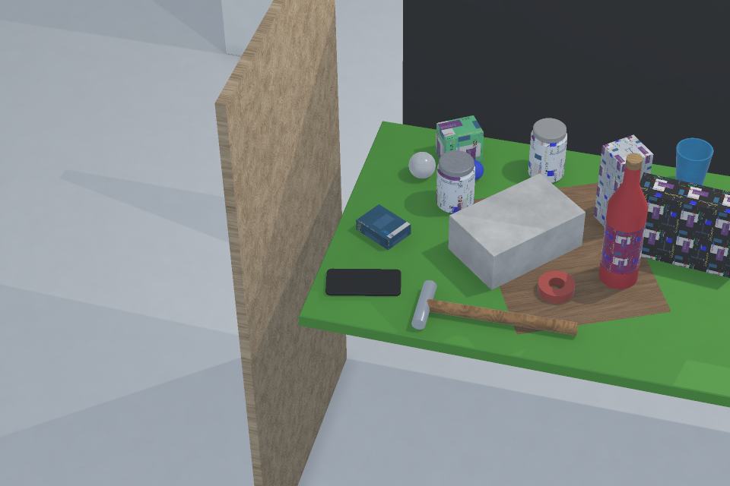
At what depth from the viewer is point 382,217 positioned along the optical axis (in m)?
3.066

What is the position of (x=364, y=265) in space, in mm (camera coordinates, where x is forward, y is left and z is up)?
(3004, 1, -45)

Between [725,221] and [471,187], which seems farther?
[471,187]

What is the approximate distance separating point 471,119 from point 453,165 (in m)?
0.202

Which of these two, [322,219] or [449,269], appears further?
[322,219]

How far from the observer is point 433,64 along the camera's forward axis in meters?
3.485

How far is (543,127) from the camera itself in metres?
3.118

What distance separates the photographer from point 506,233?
293.0 centimetres

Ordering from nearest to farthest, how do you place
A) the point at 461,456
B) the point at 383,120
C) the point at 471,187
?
the point at 471,187 < the point at 461,456 < the point at 383,120

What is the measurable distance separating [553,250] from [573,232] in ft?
0.179

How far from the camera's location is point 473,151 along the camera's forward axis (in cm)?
320.9

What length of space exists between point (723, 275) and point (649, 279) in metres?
0.146

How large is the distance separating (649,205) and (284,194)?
2.384 ft

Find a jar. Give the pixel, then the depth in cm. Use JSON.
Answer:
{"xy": [455, 181], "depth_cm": 304.5}

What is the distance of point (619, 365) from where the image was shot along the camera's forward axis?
2.795 metres

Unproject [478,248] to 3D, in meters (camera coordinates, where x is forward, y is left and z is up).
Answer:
(2.923, -0.221, -0.011)

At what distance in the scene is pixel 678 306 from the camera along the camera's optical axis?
114.43 inches

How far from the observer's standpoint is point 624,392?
382.8cm

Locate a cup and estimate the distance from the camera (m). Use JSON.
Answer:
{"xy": [693, 160], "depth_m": 3.061}
